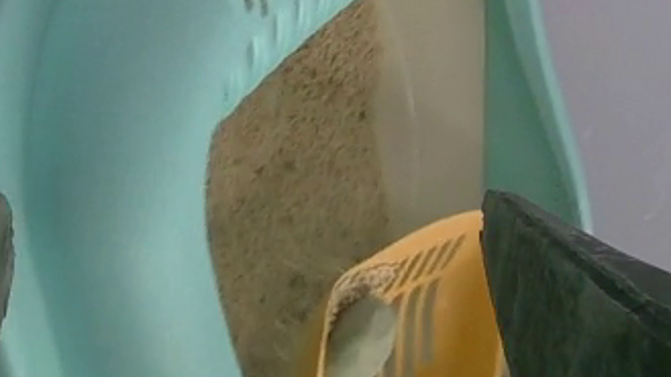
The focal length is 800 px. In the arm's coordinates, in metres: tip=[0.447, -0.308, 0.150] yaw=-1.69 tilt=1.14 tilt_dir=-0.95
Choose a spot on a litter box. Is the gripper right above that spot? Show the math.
Litter box: pixel (58, 49)
Spot straight below the gripper: (113, 185)
Offset right in the image ≈ -0.003 m
Offset up in the image ≈ 0.028 m
Image right, in the arm's axes = (cos(yaw), sin(yaw)) = (cos(-1.69), sin(-1.69)) = (-0.119, -0.993)
Image up, in the arm's axes = (-sin(yaw), cos(yaw)) = (0.993, -0.119)
Move = offset right × image right + offset up × image up = -0.003 × (-0.119, -0.993) + 0.028 × (0.993, -0.119) = (0.028, 0.000) m
New position = tip + move = (0.447, -0.308) + (0.028, 0.000) = (0.475, -0.308) m
Distance to move = √(0.028² + 0.000²) = 0.028 m
Lined up (within 0.02 m)? 0.028 ≥ 0.02, so no
